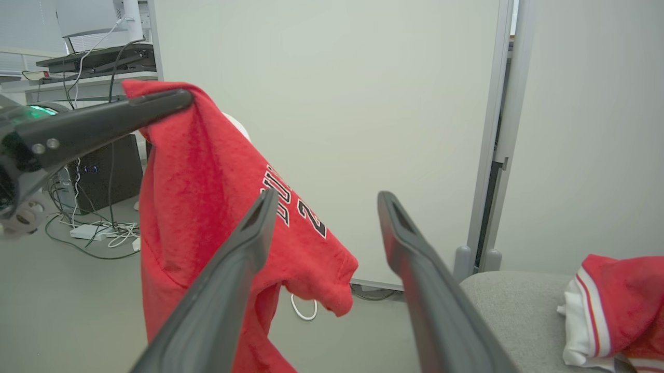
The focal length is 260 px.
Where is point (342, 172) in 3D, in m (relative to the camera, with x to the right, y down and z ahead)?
(0.036, -0.036, 0.752)

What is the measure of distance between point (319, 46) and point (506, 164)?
57.0 cm

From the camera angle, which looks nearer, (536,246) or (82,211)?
(536,246)

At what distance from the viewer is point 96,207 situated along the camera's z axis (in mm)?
1586

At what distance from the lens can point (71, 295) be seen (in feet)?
2.866

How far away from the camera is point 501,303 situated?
14.35 inches

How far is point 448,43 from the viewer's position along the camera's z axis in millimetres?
592

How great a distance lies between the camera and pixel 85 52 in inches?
38.03

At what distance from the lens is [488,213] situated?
0.693 meters

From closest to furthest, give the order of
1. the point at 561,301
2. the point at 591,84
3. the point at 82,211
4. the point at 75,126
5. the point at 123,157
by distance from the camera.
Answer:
1. the point at 75,126
2. the point at 561,301
3. the point at 591,84
4. the point at 82,211
5. the point at 123,157

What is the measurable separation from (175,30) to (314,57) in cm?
45.9

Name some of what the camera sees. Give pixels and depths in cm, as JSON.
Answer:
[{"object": "hanging garment", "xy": [207, 206], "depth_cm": 14.4}]

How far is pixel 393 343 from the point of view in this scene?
700 millimetres

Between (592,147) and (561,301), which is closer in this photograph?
(561,301)

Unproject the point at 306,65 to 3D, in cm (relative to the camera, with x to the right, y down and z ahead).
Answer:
(-6.2, -32.6, 69.0)

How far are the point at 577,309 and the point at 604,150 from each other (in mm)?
525

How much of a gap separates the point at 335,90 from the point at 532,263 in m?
0.731

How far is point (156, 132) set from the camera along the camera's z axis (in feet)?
0.449
